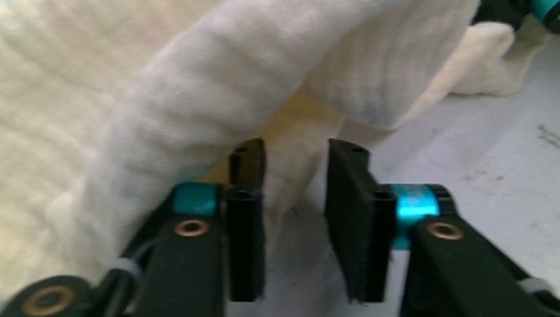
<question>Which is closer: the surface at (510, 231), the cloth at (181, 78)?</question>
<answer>That's the cloth at (181, 78).</answer>
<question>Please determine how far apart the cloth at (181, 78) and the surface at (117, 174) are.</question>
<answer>Close to 2.4 cm.</answer>
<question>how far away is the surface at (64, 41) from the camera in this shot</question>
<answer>It's 9.4 cm away.</answer>
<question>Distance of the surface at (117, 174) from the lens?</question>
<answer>Close to 7.4 cm.</answer>
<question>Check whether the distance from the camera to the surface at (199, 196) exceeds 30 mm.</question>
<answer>yep</answer>
